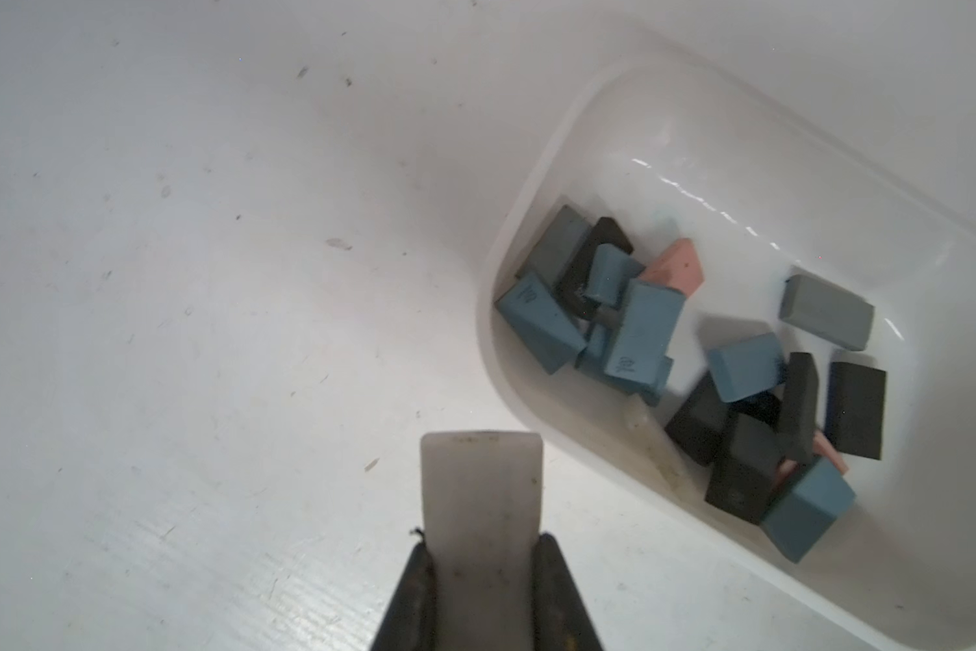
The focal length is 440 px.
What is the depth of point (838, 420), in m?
0.23
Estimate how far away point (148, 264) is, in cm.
22.1
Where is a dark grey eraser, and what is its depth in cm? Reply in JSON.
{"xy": [823, 308], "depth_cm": 23.2}
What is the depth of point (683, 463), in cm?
20.5
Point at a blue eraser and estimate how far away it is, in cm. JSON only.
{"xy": [745, 365], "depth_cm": 21.5}
